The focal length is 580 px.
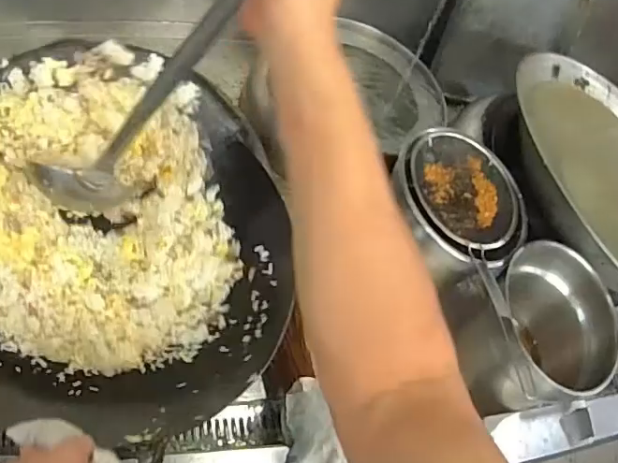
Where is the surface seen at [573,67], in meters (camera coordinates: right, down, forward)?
(0.590, -0.354, 1.118)

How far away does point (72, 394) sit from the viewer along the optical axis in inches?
21.28

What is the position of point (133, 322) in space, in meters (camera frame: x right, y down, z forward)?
(-0.193, 0.100, 0.609)

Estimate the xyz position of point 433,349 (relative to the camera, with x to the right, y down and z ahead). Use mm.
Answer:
(76, 67, 334)

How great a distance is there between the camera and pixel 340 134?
1.112 feet

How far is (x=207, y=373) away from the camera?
0.58m

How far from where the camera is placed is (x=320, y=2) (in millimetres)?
336

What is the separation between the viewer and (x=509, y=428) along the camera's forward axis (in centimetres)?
84.8

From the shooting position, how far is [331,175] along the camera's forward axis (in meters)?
0.34

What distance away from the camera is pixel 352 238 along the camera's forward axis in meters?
0.34

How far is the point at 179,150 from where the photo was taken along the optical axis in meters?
0.67

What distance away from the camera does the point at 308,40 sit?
1.102ft
